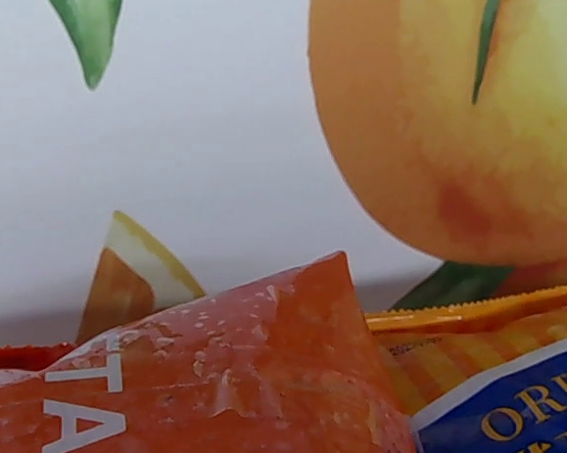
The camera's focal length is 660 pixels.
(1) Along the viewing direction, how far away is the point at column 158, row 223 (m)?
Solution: The camera is 0.323 m from the point at column 158, row 223.
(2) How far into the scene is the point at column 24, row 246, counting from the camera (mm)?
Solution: I'd say 307 mm.
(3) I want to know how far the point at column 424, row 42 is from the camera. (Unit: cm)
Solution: The point at column 424, row 42 sits about 32.0 cm away.
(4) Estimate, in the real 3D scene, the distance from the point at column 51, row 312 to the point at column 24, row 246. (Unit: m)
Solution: I'd say 0.041 m.
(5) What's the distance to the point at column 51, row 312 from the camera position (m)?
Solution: 0.327 m from the camera.
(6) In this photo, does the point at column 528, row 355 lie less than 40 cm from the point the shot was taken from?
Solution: Yep.
